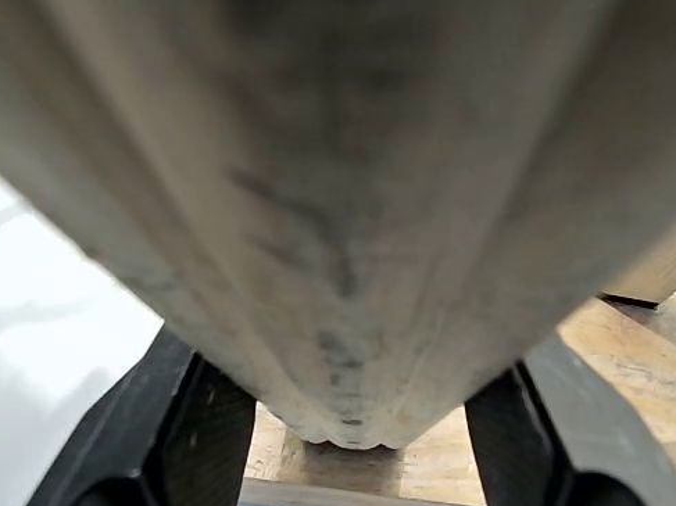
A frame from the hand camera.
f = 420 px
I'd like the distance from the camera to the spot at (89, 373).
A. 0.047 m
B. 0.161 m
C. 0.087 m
B. 0.161 m
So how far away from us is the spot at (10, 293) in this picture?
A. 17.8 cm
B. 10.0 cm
A. 17.8 cm
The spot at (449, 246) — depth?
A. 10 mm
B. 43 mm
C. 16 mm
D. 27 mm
B. 43 mm
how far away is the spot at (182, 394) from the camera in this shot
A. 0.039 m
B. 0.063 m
B. 0.063 m
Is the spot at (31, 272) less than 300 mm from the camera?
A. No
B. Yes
B. Yes
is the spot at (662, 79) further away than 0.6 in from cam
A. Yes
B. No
A. Yes
